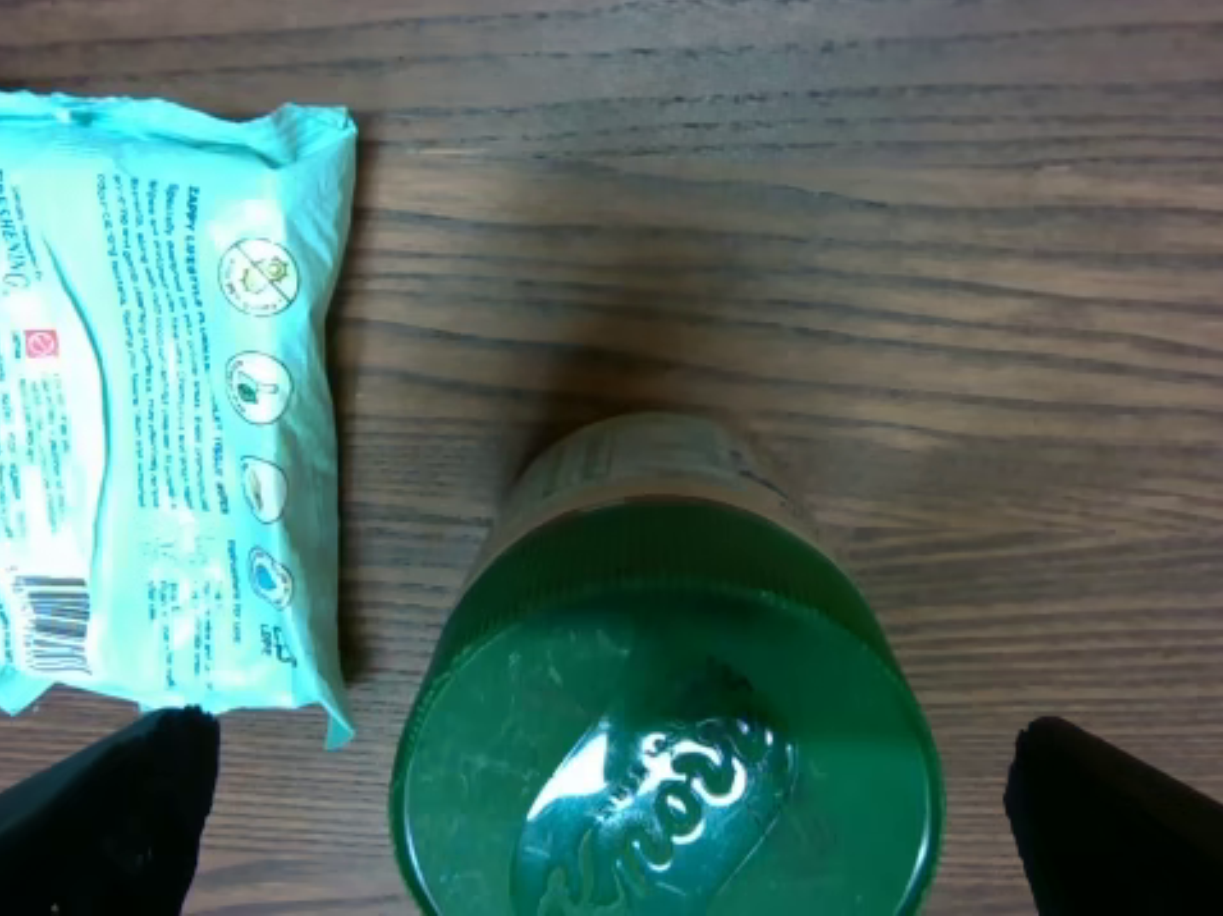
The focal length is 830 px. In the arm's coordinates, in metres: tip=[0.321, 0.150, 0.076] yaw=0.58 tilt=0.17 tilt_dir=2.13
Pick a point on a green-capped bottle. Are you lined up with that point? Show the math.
Green-capped bottle: pixel (663, 687)
Where the gripper would land: (615, 756)
Error right in the picture ≈ 0.005 m
Error up in the picture ≈ 0.012 m
Picture right, in the arm's axes = (cos(yaw), sin(yaw)) = (cos(0.58), sin(0.58)) = (0.836, 0.548)
Picture up, in the arm's axes = (-sin(yaw), cos(yaw)) = (-0.548, 0.836)
Move = error right · picture right + error up · picture up = 0.005 · (0.836, 0.548) + 0.012 · (-0.548, 0.836) = (-0.002, 0.013) m
New position = tip + move = (0.321, 0.150) + (-0.002, 0.013) = (0.319, 0.163) m
Distance to move = √((-0.002)² + 0.013²) = 0.013 m
Lined up (within 0.02 m)? 0.013 < 0.02, so yes
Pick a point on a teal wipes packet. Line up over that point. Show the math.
Teal wipes packet: pixel (139, 379)
Where the gripper would land: (615, 756)
Error right in the picture ≈ -0.085 m
Error up in the picture ≈ 0.032 m
Picture right, in the arm's axes = (cos(yaw), sin(yaw)) = (cos(0.58), sin(0.58)) = (0.836, 0.548)
Picture up, in the arm's axes = (-sin(yaw), cos(yaw)) = (-0.548, 0.836)
Move = error right · picture right + error up · picture up = -0.085 · (0.836, 0.548) + 0.032 · (-0.548, 0.836) = (-0.089, -0.020) m
New position = tip + move = (0.321, 0.150) + (-0.089, -0.020) = (0.232, 0.130) m
Distance to move = √((-0.089)² + (-0.020)²) = 0.091 m
Lined up before moving (within 0.02 m)? 0.091 ≥ 0.02, so no
